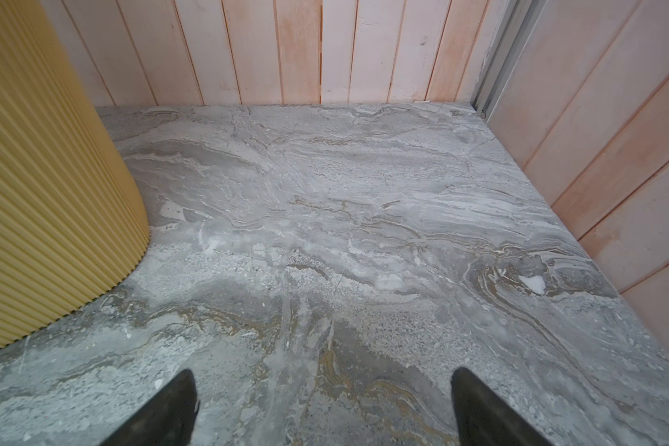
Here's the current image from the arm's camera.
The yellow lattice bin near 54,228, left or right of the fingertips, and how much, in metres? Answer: left: 0.179 m
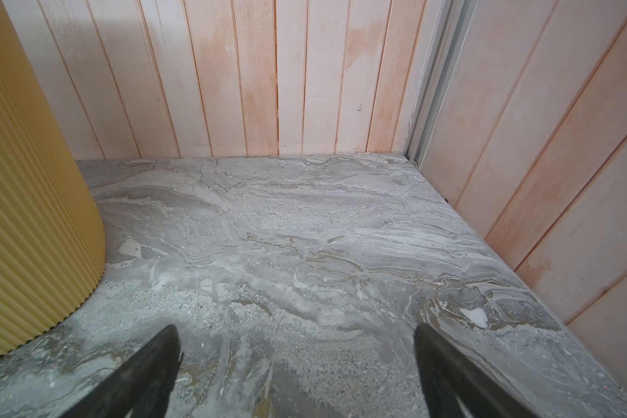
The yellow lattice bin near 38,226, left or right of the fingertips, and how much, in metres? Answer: left: 0.194 m
